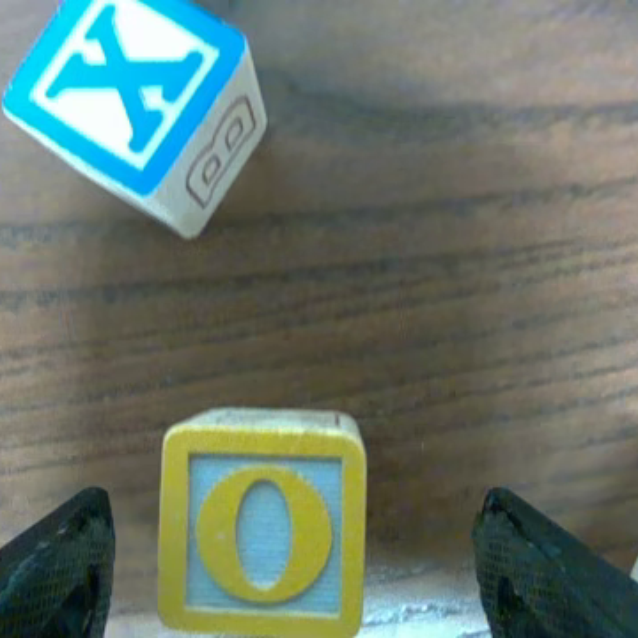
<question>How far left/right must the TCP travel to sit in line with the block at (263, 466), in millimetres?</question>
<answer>3 mm left</answer>
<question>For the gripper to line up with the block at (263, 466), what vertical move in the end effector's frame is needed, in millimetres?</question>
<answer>18 mm up</answer>
